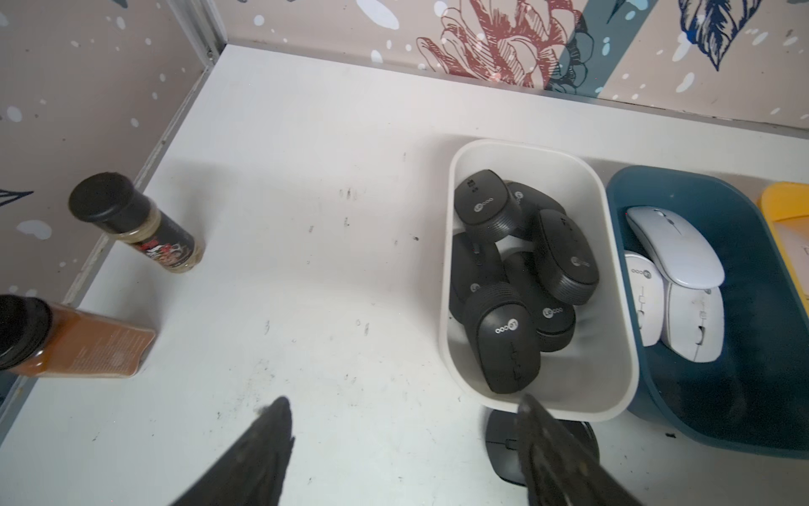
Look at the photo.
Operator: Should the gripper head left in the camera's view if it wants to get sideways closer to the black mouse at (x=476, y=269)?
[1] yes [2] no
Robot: [2] no
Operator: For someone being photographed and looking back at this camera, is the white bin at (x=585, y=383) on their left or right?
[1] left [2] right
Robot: [1] left
